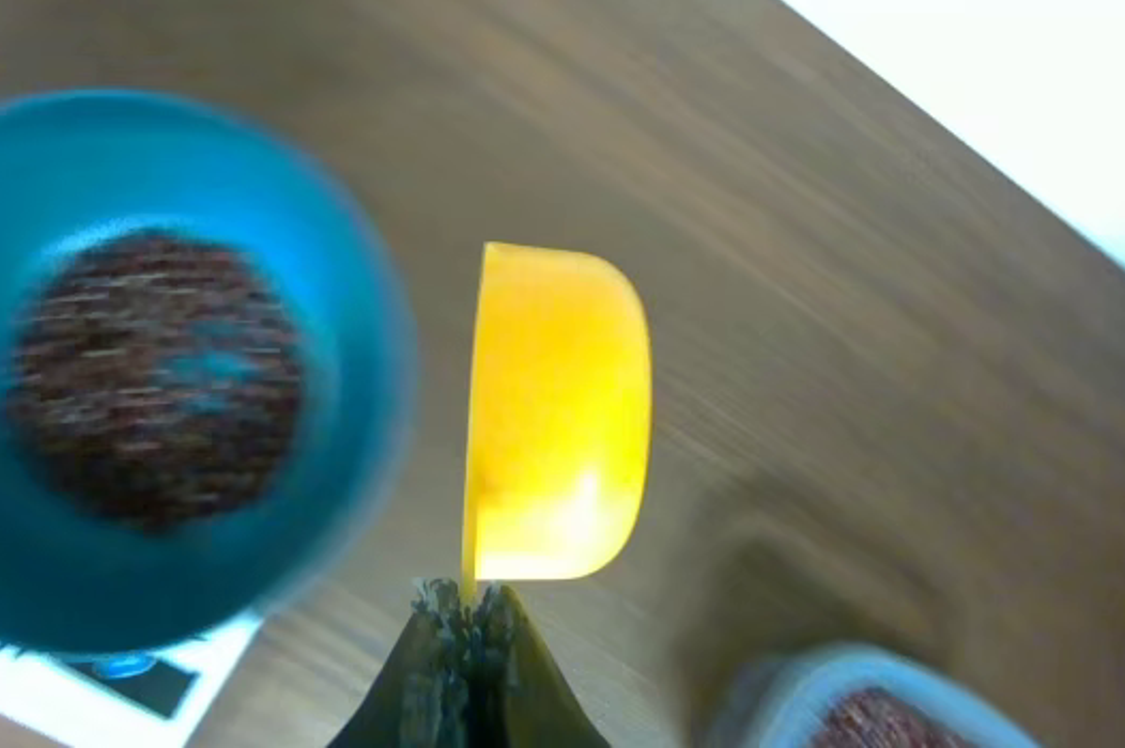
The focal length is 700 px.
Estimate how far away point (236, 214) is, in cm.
25.8
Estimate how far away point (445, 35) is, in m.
0.339
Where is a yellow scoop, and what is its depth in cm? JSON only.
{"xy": [559, 428], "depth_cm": 9.5}
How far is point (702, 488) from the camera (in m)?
0.348
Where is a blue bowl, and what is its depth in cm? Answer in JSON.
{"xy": [65, 169], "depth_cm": 22.8}
